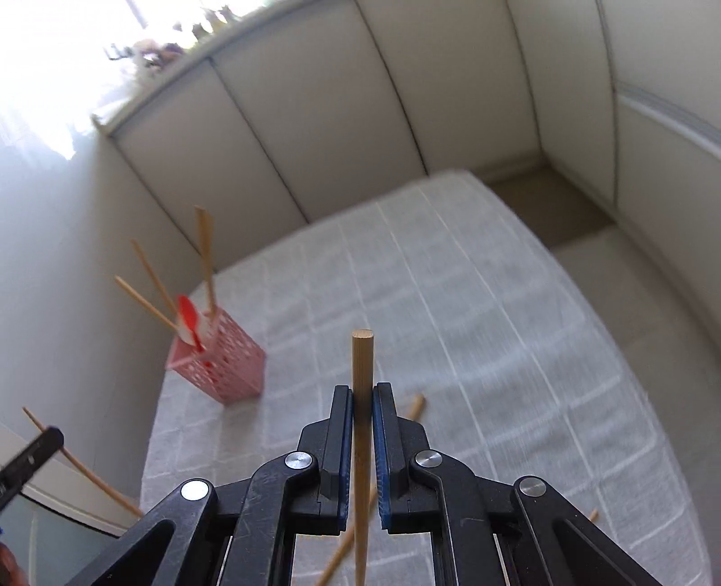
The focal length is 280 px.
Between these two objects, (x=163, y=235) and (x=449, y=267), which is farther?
(x=163, y=235)

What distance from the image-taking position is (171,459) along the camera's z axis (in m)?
0.32

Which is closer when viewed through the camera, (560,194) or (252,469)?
(252,469)

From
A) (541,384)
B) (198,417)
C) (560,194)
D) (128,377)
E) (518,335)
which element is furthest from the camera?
(560,194)

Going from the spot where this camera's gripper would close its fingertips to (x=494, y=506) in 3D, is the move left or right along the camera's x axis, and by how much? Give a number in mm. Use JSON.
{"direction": "right", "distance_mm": 32}

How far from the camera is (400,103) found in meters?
0.74

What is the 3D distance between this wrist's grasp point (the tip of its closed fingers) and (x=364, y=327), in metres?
0.22

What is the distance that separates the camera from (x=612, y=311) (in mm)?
510

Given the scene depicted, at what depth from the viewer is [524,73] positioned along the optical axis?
666 millimetres

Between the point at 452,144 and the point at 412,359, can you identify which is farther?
the point at 452,144

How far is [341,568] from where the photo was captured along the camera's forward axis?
0.19 meters

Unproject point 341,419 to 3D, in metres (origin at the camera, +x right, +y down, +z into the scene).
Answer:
(-0.006, 0.038, 0.096)

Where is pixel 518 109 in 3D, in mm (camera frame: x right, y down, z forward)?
(476, -566, 749)

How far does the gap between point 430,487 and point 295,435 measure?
0.825 ft

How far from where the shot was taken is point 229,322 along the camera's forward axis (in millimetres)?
356

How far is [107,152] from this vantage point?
2.040 feet

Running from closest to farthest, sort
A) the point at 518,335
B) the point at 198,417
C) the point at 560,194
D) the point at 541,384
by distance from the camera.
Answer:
the point at 541,384 < the point at 518,335 < the point at 198,417 < the point at 560,194

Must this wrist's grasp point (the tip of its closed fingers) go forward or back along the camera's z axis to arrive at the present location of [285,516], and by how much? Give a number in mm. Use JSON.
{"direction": "back", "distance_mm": 71}

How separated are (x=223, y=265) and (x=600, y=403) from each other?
108.4 cm

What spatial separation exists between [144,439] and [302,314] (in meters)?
0.53

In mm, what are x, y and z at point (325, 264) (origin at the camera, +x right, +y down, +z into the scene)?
(-49, -48, 453)

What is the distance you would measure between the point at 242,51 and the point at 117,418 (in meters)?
0.91

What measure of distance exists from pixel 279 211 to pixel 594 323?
880 mm

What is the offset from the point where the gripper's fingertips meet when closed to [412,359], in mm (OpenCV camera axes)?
(49, 22, 171)

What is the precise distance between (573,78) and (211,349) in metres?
0.86

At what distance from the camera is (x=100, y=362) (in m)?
0.51

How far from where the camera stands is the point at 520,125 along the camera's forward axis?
0.79 m
